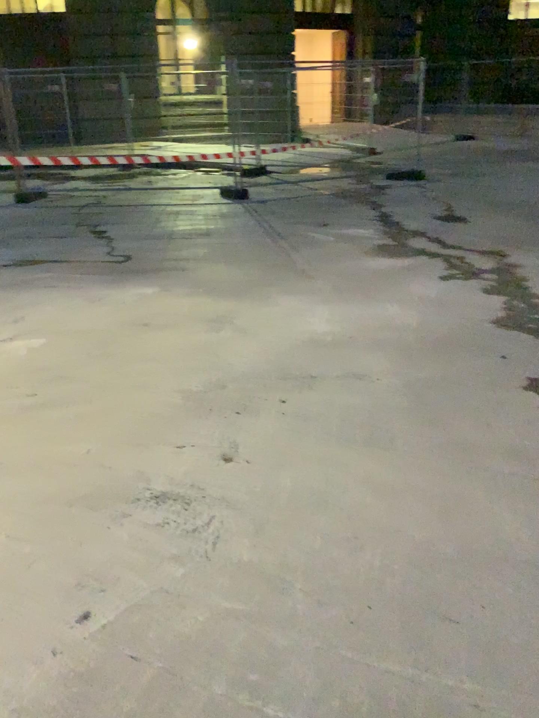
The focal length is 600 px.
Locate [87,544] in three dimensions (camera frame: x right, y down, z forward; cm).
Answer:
(-63, 68, 209)

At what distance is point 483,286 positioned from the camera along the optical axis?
4816 mm

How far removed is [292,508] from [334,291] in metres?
2.81

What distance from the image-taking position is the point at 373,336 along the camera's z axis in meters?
3.90

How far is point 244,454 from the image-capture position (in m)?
2.62

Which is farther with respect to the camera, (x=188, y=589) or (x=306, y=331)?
(x=306, y=331)

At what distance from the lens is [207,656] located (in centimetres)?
166

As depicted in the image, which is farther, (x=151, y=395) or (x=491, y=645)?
(x=151, y=395)

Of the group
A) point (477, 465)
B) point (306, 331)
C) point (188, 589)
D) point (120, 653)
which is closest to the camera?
point (120, 653)

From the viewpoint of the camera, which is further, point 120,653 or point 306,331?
point 306,331

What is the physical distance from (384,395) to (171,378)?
1.19 meters

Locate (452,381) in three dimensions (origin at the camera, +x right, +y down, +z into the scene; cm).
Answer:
(101, 17, 327)

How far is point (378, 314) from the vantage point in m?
4.30

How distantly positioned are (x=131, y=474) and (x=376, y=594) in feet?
3.69

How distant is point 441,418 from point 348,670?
152 cm

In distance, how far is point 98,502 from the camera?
231 centimetres

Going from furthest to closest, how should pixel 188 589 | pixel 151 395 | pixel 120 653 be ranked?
1. pixel 151 395
2. pixel 188 589
3. pixel 120 653

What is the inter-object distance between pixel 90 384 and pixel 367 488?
1714mm

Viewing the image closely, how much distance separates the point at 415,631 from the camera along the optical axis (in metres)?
1.74

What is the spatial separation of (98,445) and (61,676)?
3.93 ft

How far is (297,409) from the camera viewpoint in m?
3.00

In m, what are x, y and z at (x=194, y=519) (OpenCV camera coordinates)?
(-0.28, 0.62, 2.21)

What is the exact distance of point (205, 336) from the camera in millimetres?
3971
